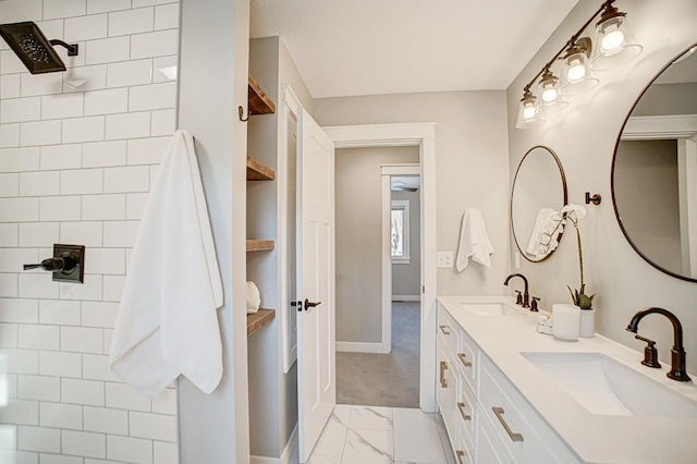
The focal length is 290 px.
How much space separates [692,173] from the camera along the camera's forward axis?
2.97 feet

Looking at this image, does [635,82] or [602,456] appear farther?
[635,82]

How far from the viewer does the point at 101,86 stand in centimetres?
107

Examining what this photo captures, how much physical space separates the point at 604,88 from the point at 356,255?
2.67m

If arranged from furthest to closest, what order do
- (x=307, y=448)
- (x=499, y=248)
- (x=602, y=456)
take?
(x=499, y=248) > (x=307, y=448) > (x=602, y=456)

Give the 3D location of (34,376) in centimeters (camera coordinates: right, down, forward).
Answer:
(-117, 54, 108)

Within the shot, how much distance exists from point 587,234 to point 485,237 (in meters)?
0.82

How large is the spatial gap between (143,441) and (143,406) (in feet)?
0.41

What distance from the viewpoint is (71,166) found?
1.08 m

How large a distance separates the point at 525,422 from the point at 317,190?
1.56 metres

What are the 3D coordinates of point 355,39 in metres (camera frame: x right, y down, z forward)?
(0.04, -1.13, 1.70)

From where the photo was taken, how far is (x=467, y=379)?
1401 mm

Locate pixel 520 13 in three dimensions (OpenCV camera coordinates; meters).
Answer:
(0.89, -1.14, 1.51)

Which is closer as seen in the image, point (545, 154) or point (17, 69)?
point (17, 69)

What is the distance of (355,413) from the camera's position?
2250 millimetres

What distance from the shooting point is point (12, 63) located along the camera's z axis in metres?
1.11

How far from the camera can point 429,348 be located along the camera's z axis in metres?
2.26

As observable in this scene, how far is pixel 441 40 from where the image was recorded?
67.4 inches

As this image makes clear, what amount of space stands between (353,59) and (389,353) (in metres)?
3.05

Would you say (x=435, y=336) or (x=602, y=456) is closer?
(x=602, y=456)

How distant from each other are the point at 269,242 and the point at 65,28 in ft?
3.72

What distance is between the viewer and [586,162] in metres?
1.40

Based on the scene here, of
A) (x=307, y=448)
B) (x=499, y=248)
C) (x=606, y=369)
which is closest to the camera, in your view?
(x=606, y=369)
